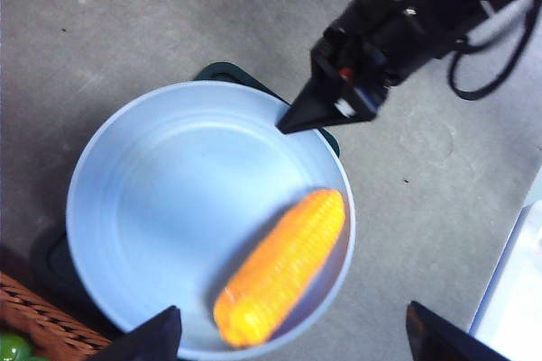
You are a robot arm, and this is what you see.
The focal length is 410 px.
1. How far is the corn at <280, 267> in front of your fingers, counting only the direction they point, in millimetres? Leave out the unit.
168
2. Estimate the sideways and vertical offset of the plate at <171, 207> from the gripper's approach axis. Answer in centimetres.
10 left; 4 down
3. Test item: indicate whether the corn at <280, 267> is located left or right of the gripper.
left
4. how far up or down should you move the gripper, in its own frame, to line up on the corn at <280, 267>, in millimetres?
72 down
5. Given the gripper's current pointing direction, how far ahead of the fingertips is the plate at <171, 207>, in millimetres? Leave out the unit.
213
